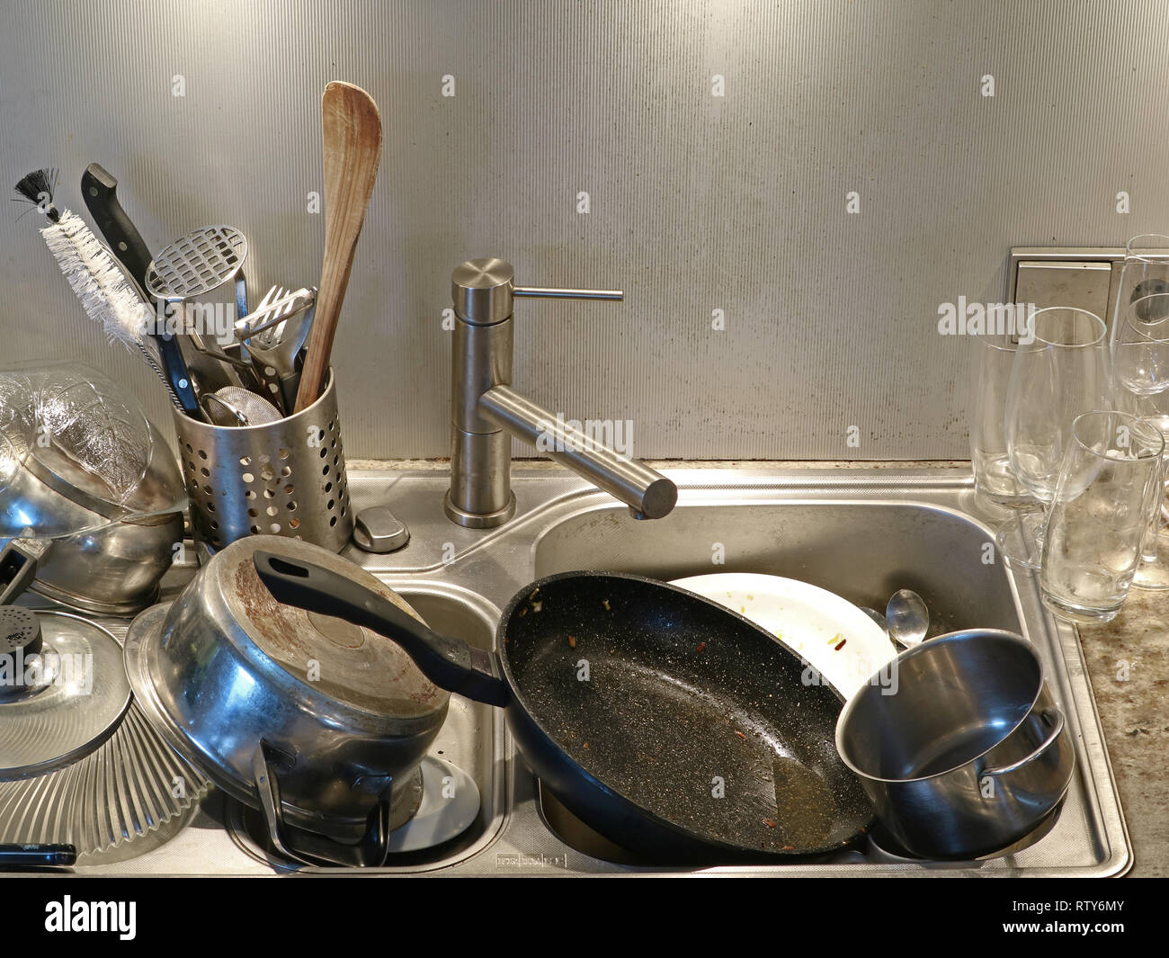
Input: Judging by depth only, is the wooden spatula nearer to the viewer than the large metal pot at x=284, y=690?
1: No 2: Yes
Output: 1
Input: So how far away from us is the knife with black handle in this picture?
1: 6 feet 2: 4 feet
Output: 2
Input: Tell me how far it is between the stemmed glass at x=1048, y=412 and the knife with black handle at x=137, y=271. [feet] Roughly is fine.
Output: 2 feet
